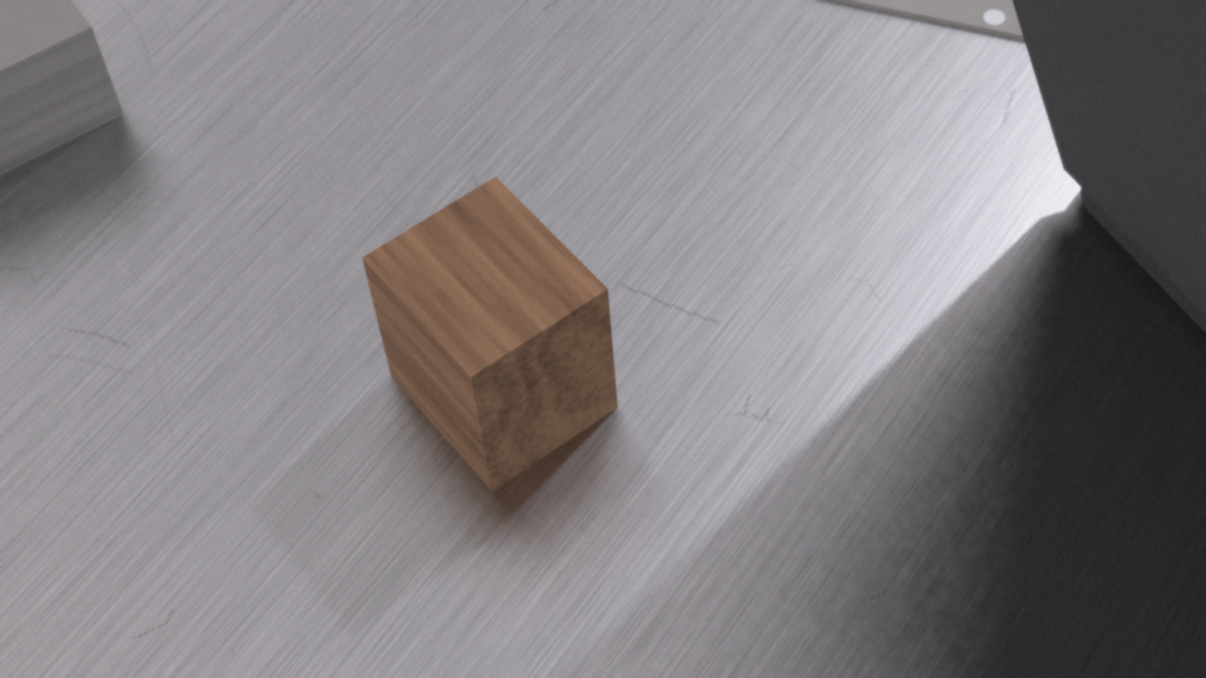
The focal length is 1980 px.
[request] i need the depth for the block @ x=494, y=330
[reply] ~37.7 cm
[request] Could you check if pixel x=419, y=367 is closer to the camera than 60 cm? Return a boolean.
[reply] true
[request] Is the distance from the camera to pixel x=33, y=122 smaller than the distance from the camera to pixel x=597, y=350? Return a boolean.
[reply] false
[request] In this picture, how far from the camera is pixel x=399, y=310?
[reply] ~38.7 cm
[request] How far does pixel x=353, y=284 lie from the point of view of this shot?
[reply] ~43.8 cm
[request] Can you tell how far pixel x=505, y=291 is from the camera?
[reply] ~38.3 cm
[request] the depth at pixel x=376, y=277?
[reply] ~38.9 cm
